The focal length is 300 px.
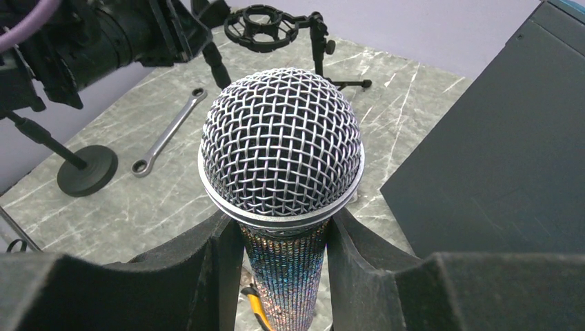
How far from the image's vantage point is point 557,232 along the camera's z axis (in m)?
0.253

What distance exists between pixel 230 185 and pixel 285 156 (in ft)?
0.058

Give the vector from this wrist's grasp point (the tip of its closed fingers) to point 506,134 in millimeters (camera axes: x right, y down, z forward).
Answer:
(206, -47, 135)

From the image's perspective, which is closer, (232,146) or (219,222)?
(232,146)

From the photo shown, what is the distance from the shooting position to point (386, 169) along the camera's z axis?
0.508 m

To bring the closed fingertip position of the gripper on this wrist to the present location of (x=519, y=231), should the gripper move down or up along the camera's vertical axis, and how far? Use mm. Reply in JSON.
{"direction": "down", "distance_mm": 45}

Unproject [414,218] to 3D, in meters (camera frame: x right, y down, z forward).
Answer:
(0.156, 0.072, 0.399)

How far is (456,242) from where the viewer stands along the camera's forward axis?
1.125 ft

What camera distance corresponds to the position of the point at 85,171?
55.5 cm

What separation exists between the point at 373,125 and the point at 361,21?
254 millimetres

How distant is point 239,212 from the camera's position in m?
0.084

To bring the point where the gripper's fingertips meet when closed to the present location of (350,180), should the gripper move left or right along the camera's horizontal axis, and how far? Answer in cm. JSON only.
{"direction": "right", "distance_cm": 2.1}

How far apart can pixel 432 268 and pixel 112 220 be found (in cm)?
59.1

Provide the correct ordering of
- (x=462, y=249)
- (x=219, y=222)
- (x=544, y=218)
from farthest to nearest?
(x=462, y=249), (x=544, y=218), (x=219, y=222)

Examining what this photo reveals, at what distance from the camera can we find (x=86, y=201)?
538 millimetres

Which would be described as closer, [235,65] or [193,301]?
[193,301]

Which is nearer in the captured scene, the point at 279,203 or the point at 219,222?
the point at 279,203

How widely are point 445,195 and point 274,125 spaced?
0.330 meters

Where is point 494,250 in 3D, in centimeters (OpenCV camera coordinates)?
(20.1, 8.9, 30.3)

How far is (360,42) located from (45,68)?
0.602 metres

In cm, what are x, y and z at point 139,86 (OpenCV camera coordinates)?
(-37.1, -18.1, 69.3)

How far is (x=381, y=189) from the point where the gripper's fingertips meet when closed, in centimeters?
33.4

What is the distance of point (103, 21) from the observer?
0.900 feet

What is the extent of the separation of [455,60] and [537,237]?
434mm

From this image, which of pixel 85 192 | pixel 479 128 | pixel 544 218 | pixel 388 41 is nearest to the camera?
pixel 544 218

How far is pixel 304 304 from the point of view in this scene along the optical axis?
15.9cm

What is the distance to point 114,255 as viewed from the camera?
1.569 feet
